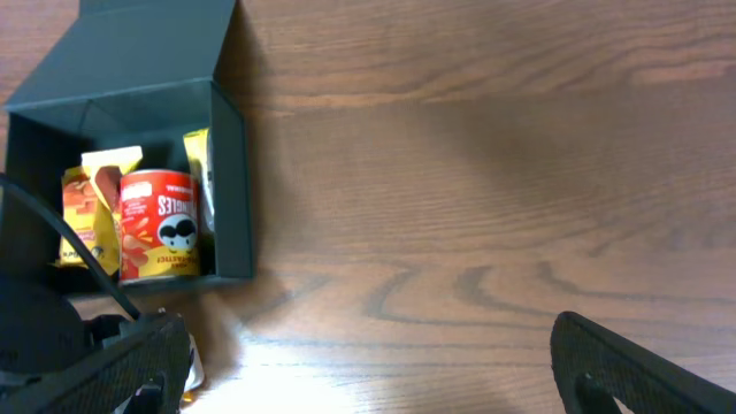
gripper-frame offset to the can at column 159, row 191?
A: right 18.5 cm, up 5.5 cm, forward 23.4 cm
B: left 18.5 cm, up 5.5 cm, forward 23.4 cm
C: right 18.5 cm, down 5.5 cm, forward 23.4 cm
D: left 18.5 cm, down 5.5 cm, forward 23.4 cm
D: left 18.5 cm, down 5.5 cm, forward 23.4 cm

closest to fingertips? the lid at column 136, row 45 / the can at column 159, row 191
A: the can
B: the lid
A: the can

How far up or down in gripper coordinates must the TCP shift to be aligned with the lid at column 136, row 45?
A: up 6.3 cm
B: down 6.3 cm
A: up 6.3 cm

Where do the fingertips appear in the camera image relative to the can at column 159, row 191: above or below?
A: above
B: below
B: below

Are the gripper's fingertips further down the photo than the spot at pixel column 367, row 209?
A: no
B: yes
B: yes

